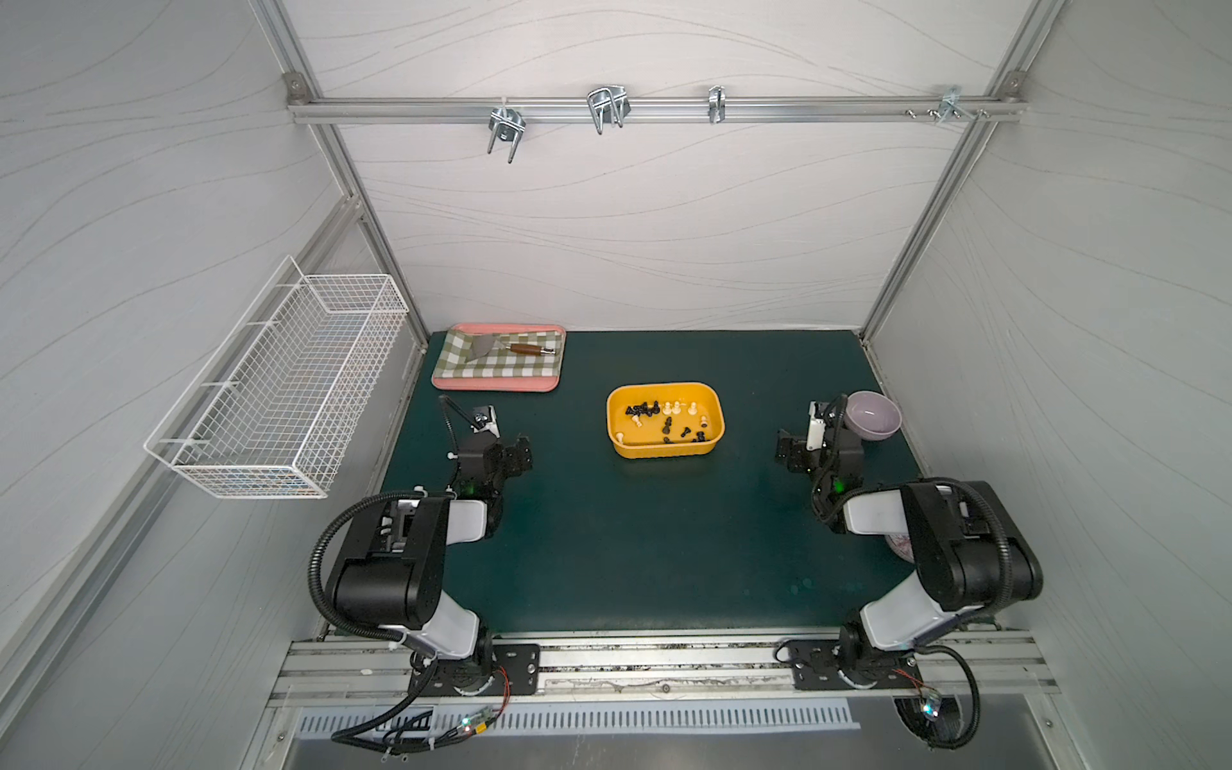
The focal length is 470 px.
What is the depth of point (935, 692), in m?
0.725
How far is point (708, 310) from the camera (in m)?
1.233
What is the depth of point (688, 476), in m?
0.975
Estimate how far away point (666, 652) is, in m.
0.777
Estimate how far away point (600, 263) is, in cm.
110.9
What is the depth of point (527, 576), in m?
0.822
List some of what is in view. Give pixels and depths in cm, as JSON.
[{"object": "wooden handled spatula", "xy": [482, 345], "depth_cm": 120.4}, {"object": "green checkered cloth", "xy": [453, 360], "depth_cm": 117.0}, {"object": "purple bowl", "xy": [868, 415], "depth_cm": 104.9}, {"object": "pink tray", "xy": [532, 384], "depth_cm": 112.8}]
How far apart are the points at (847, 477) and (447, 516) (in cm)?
59.8
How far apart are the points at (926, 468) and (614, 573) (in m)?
0.736
